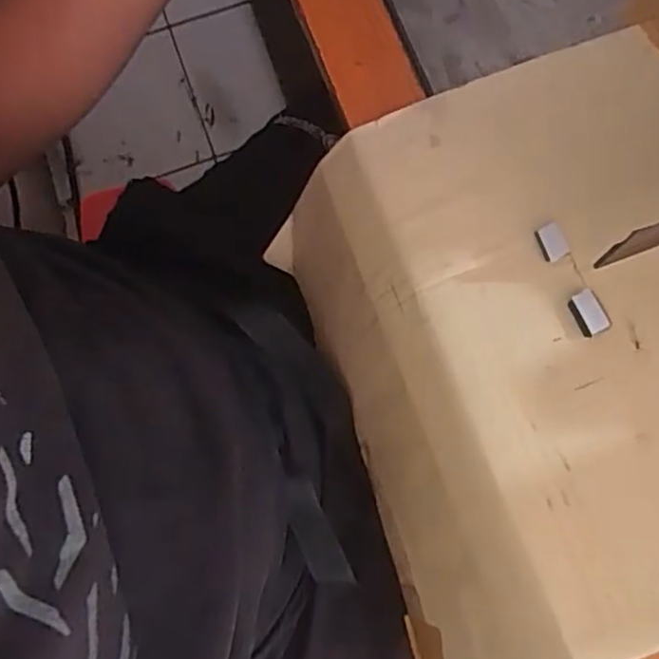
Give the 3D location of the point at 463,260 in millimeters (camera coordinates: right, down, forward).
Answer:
(73, -38, 369)

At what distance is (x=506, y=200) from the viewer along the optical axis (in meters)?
0.373

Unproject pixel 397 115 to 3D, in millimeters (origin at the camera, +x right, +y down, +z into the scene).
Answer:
(39, -125, 389)

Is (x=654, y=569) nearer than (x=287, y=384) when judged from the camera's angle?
Yes

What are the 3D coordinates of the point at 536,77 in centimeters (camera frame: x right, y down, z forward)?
(12.1, -14.8, 38.9)

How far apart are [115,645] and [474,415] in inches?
7.71

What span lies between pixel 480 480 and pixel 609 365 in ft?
0.294

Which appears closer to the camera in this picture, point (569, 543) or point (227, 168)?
point (569, 543)

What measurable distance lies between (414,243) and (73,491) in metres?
0.209

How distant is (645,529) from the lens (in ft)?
1.104

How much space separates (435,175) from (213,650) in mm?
268

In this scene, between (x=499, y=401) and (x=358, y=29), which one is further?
(x=358, y=29)

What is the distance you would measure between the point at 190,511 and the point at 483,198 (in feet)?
0.734

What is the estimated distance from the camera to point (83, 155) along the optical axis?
127.7 cm

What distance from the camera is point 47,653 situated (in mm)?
253

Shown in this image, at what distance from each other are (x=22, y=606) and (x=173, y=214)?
1.173ft

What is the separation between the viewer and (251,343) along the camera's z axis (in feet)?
1.407

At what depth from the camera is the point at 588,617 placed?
331 millimetres

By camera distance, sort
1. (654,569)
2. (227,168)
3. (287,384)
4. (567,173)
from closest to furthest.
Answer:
1. (654,569)
2. (567,173)
3. (287,384)
4. (227,168)

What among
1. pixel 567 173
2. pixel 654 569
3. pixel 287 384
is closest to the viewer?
pixel 654 569

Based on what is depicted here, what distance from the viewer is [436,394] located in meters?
0.371

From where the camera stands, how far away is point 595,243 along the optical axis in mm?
366

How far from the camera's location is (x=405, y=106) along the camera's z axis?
390 millimetres
